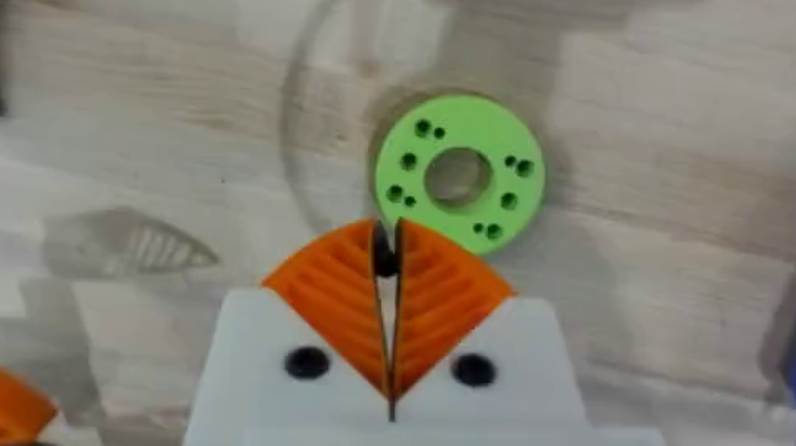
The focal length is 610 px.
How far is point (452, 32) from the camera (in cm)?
31.8
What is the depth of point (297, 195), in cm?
34.8
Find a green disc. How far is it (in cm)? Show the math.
Pixel: (458, 122)
Edge pixels: (383, 143), (541, 196)
Apparent size = √((541 - 383)² + (196 - 143)²) = 167 px
Real size ≈ 8.7 cm
Distance = focal length · real size / apparent size = 610 · 8.7 / 167 = 31.8 cm
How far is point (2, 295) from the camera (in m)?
0.378
